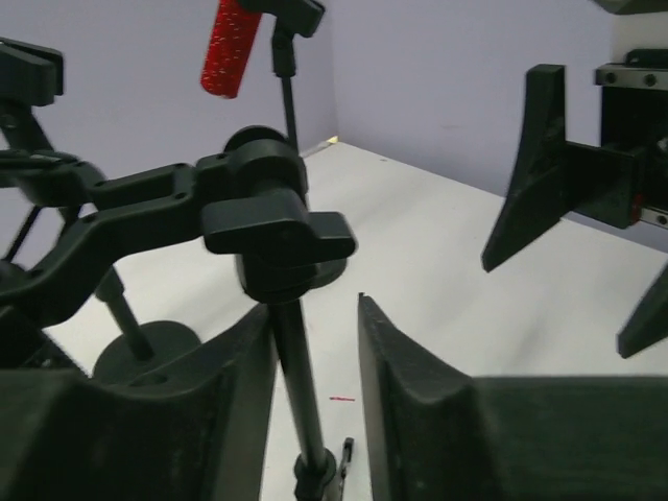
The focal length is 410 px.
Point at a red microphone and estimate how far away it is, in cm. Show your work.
Pixel: (235, 26)
Edge pixels: (210, 43), (248, 54)
Apparent size = √((248 − 210)² + (54 − 43)²) = 40 px
Actual size ≈ 3.7 cm
Depth = focal length × actual size ÷ apparent size = 410 × 3.7 ÷ 40 = 37.9 cm
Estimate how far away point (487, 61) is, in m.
0.611
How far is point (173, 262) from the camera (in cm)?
56.3
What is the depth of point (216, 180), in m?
0.129
